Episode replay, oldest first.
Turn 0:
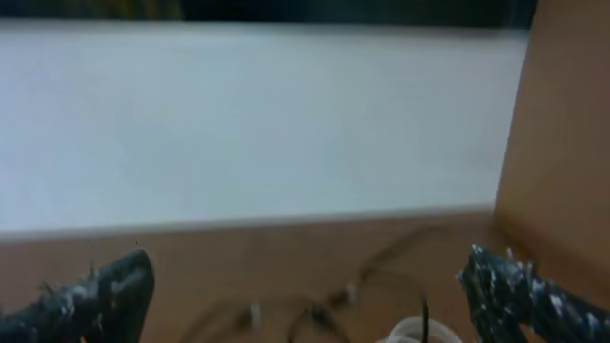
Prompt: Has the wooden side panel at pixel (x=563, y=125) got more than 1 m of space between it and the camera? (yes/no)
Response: no

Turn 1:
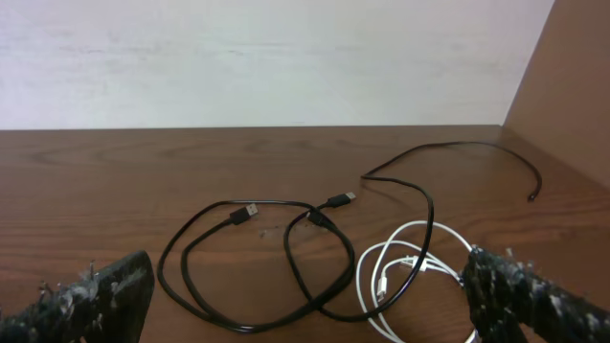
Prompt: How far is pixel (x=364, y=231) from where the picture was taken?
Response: 0.372 m

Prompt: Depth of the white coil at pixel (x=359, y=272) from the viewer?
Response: 0.315 m

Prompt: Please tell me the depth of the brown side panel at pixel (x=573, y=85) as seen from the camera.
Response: 0.543 m

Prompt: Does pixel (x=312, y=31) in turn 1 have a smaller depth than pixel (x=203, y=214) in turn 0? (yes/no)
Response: yes

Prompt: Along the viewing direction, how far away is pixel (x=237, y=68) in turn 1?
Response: 0.550 m

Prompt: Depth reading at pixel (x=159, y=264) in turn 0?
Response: 0.496 m

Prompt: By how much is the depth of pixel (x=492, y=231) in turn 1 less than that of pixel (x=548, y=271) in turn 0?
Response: 0.107 m

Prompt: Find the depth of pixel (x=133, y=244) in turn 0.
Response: 0.551 m

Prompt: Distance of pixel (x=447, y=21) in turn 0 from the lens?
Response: 0.593 m

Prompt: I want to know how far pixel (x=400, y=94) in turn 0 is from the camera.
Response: 0.619 m

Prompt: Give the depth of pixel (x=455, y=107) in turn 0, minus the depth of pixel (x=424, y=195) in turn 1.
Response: 0.203 m

